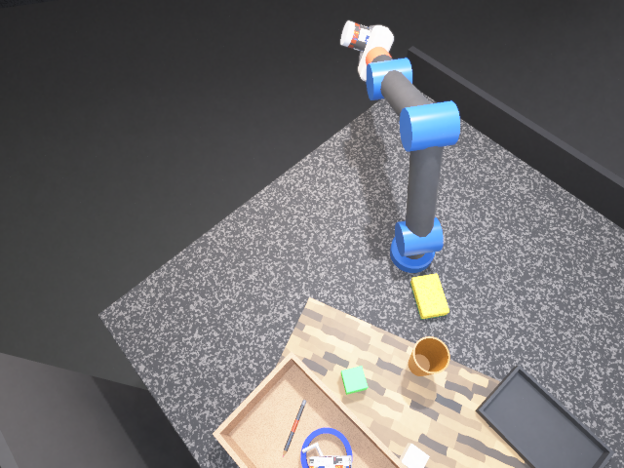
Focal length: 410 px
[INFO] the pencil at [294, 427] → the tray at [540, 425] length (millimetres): 470
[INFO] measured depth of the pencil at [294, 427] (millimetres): 785
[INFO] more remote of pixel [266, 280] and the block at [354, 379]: pixel [266, 280]
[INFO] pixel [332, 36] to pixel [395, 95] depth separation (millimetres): 1792
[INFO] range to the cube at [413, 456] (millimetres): 732
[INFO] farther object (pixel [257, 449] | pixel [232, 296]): pixel [232, 296]
